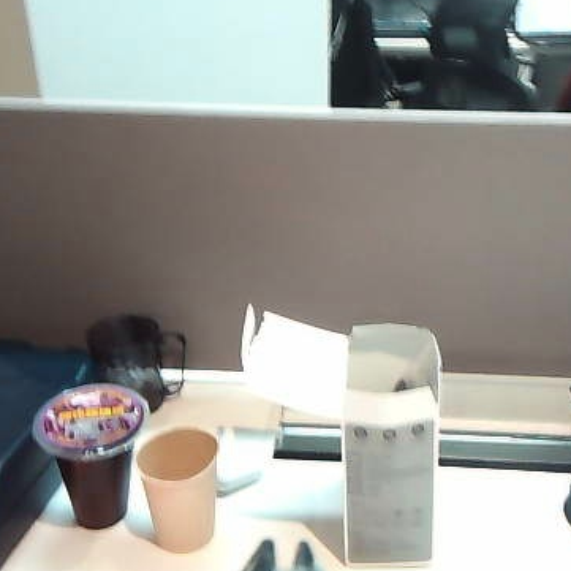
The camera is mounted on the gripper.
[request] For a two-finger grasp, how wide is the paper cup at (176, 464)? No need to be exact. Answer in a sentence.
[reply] To fit around the paper cup at (176, 464), the fingers should spread 6 cm.
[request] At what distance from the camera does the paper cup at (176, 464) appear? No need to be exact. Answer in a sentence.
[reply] The distance from the camera to the paper cup at (176, 464) is 66 cm.
